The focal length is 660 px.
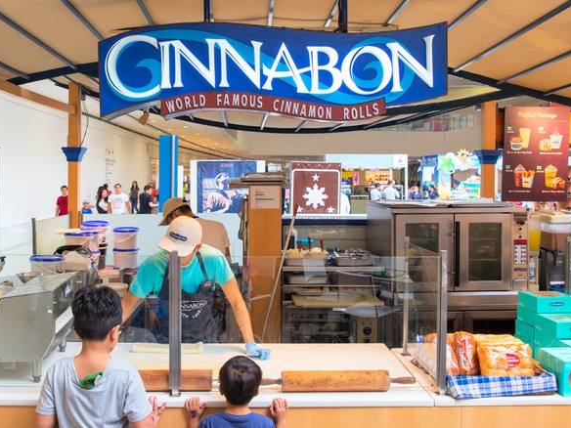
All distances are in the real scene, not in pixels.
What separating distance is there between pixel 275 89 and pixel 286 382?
2128 mm

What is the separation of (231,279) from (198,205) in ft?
39.3

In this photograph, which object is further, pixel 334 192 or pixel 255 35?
pixel 334 192

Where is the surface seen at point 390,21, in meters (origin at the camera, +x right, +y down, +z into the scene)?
(1.00, -1.83, 6.33)

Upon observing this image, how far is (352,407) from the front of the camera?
11.4ft

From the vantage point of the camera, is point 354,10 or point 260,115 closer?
point 354,10

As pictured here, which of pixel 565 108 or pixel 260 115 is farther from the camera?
pixel 260 115

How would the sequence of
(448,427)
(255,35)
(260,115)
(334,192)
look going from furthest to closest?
(260,115)
(334,192)
(255,35)
(448,427)

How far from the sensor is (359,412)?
3.47 meters

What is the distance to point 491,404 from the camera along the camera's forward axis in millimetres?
3550

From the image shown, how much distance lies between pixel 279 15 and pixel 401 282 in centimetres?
323

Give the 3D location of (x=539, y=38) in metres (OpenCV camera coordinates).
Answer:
(2.11, -1.46, 5.56)

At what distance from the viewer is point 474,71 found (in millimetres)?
7241

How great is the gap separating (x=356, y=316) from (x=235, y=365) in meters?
1.73

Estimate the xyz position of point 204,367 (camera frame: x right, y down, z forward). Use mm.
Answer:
(-440, 839, 3593)

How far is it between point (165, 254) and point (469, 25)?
3530 millimetres

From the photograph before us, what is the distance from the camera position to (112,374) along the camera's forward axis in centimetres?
283

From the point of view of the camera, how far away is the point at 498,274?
7185 millimetres

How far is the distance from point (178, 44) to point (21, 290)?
205cm

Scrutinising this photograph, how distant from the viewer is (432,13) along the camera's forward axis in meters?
5.67

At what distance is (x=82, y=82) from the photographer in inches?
345

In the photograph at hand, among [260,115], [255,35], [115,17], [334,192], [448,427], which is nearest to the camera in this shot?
[448,427]

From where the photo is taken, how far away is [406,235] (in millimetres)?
6989
